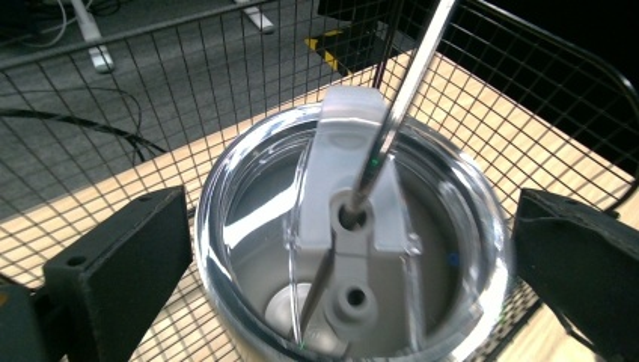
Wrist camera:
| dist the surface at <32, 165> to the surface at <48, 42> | 68 centimetres |
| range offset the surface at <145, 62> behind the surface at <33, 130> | 26 centimetres |
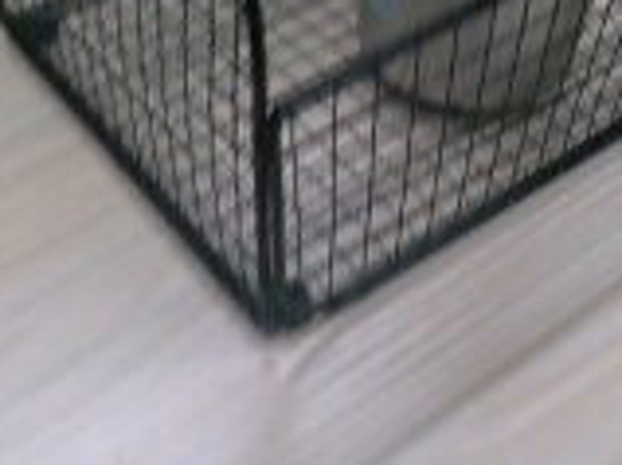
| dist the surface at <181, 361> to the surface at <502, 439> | 10 centimetres |
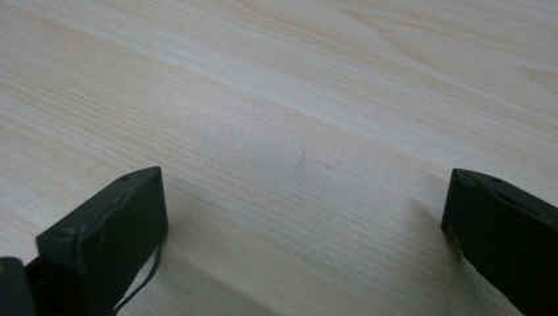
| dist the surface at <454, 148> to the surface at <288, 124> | 7 centimetres |
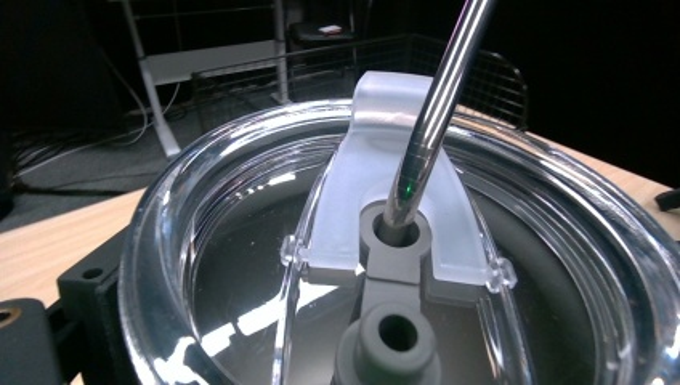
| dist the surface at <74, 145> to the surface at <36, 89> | 31 centimetres |
